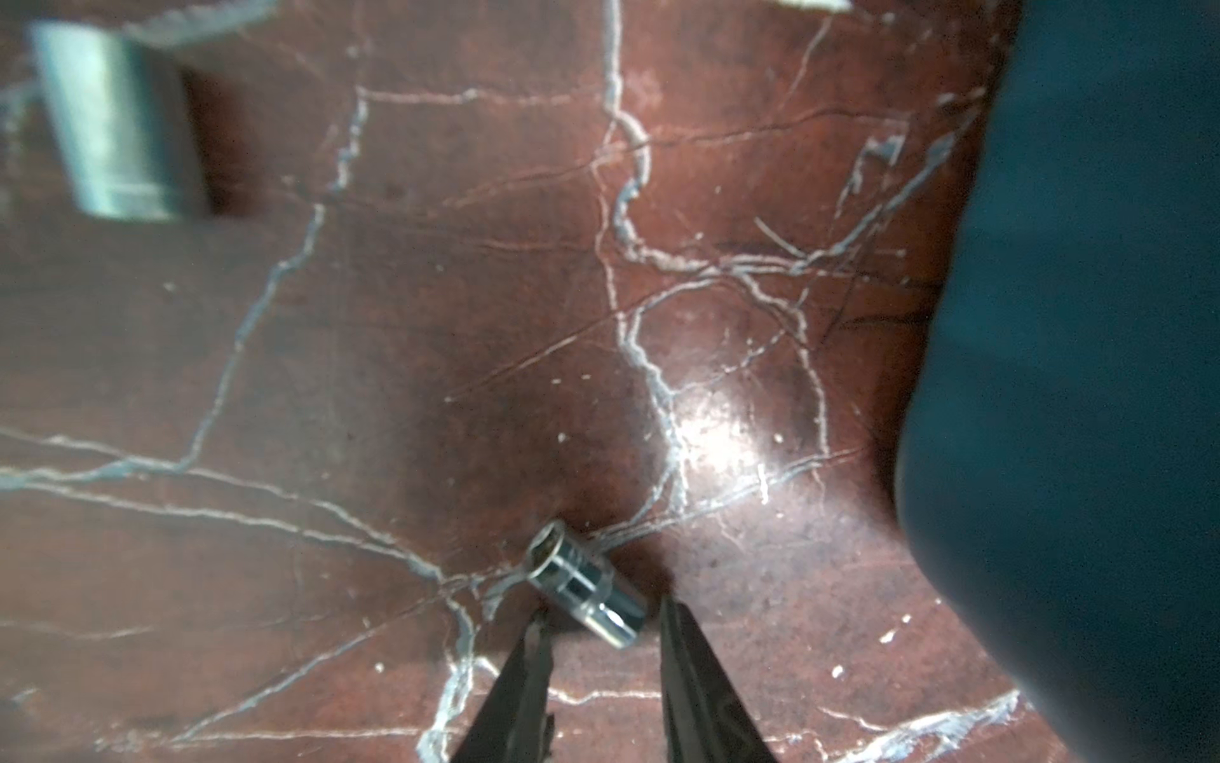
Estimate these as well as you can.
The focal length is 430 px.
- How long would the socket seen at [583, 590] be if I held it up to a ruler? Use a full sentence.
- In the real world, the longest dimension of the socket seen at [583, 590] is about 3.1 centimeters.
